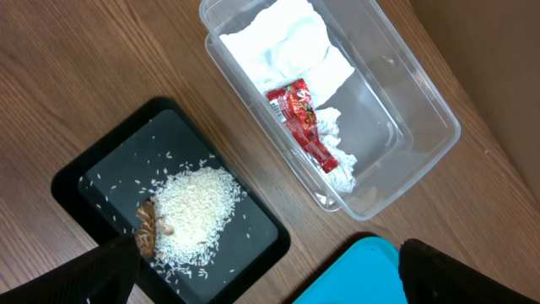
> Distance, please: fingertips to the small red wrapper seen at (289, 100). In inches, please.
12.0 in
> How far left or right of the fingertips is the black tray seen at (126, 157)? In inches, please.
left: 7.8 in
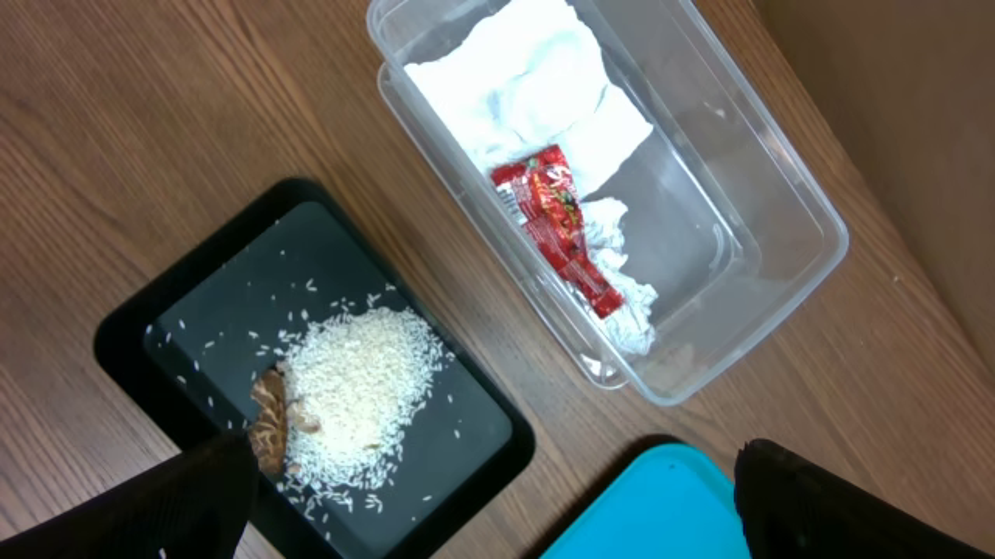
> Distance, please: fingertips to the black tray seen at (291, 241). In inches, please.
13.2 in
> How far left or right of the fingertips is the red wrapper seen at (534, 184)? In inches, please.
right: 1.0 in
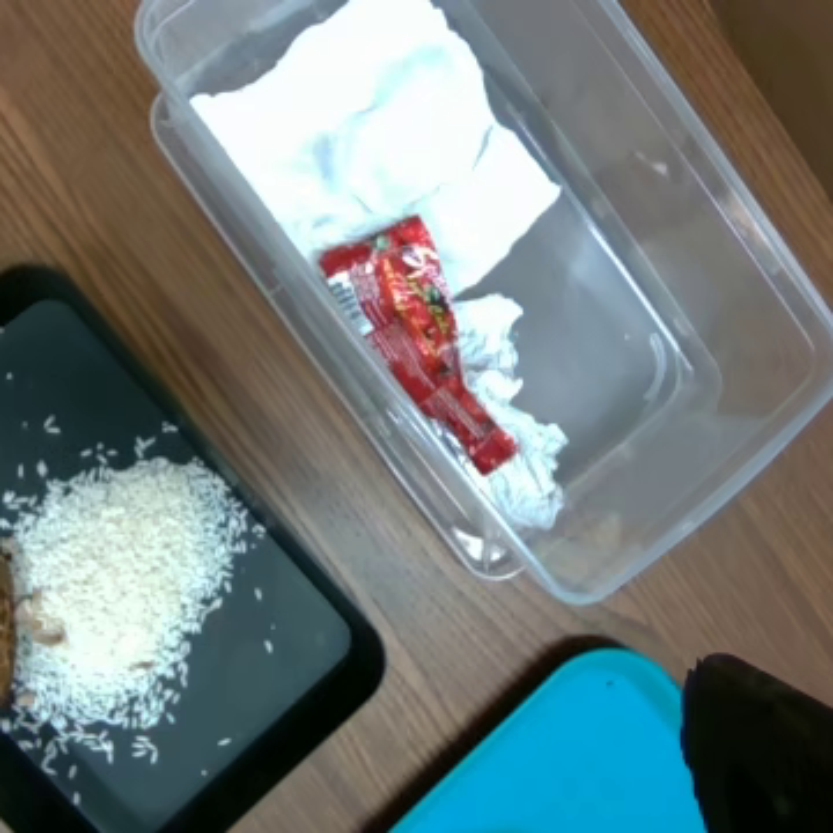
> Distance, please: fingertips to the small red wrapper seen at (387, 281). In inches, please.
12.0 in
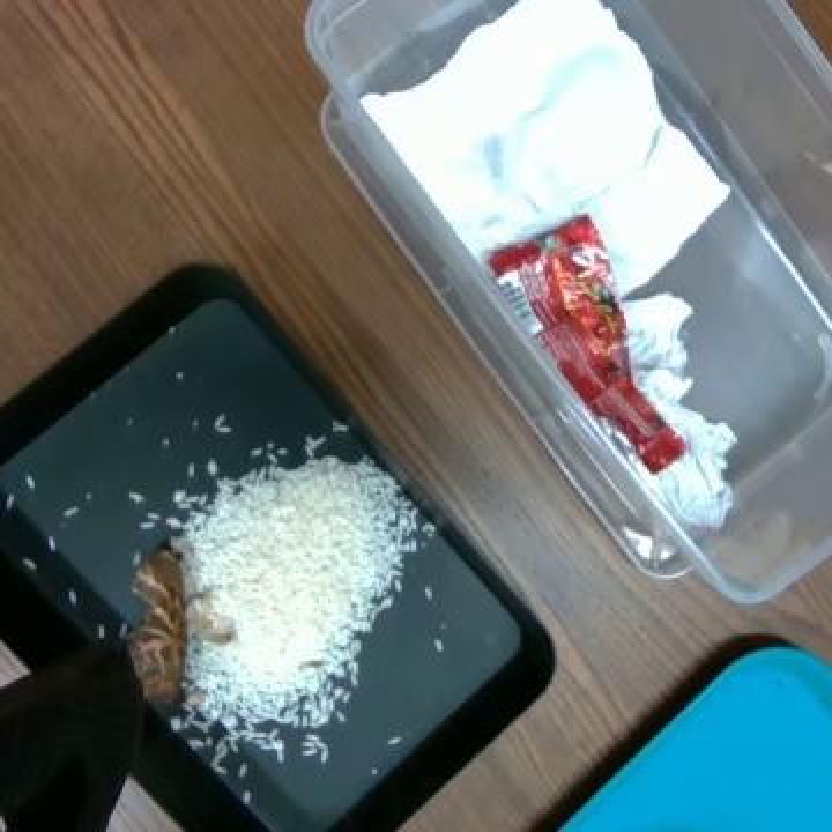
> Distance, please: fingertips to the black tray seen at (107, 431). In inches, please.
13.5 in
